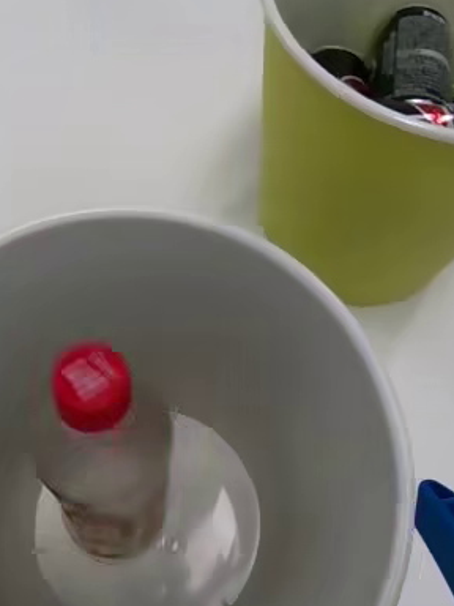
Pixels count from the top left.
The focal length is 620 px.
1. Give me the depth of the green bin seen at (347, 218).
37.5 centimeters
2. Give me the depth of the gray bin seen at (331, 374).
25.7 centimeters
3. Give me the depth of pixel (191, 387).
38.5 centimeters
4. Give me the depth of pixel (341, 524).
26.0 centimeters
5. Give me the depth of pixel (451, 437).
45.2 centimeters
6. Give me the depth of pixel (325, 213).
38.3 centimeters
